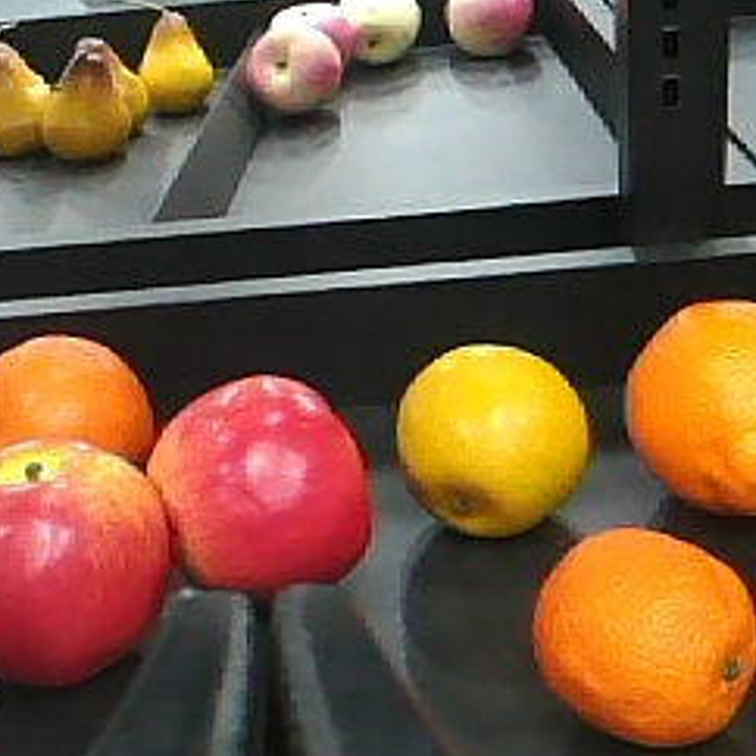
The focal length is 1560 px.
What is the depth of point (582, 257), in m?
0.81
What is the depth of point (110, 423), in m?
0.70
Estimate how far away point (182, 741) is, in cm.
9.2
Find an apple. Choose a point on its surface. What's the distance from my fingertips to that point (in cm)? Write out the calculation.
Where the fingertips would meet: pixel (262, 718), depth ≈ 12.0 cm
Apple: pixel (51, 542), depth ≈ 58.2 cm
Ahead = object depth − fingertip depth = 58.2 − 12.0 = 46.2 cm
Right of the fingertips ≈ -7.8 cm
Down from the fingertips ≈ 4.9 cm
Total distance = √(ahead² + right² + down²) = √(46.2² + (-7.8)² + 4.9²) = 47.1 cm
